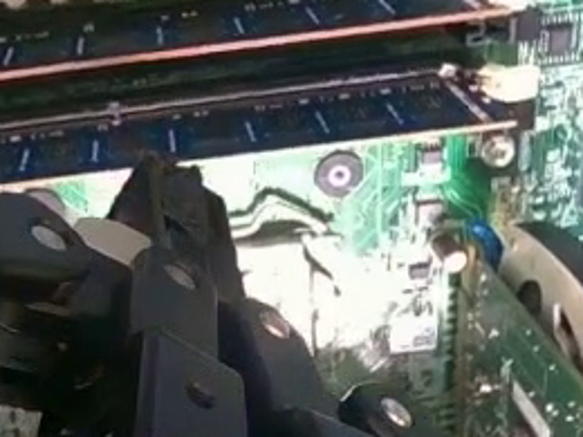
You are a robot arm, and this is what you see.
How far off is the spot at pixel (178, 115) from whoever took this picture? About 19.1 centimeters.
How much is the distance from the spot at pixel (178, 115) to the spot at pixel (404, 79)? About 5.2 centimeters.
Is the spot at pixel (496, 191) in front of the spot at pixel (63, 386), as seen from the camera? True or false? False.
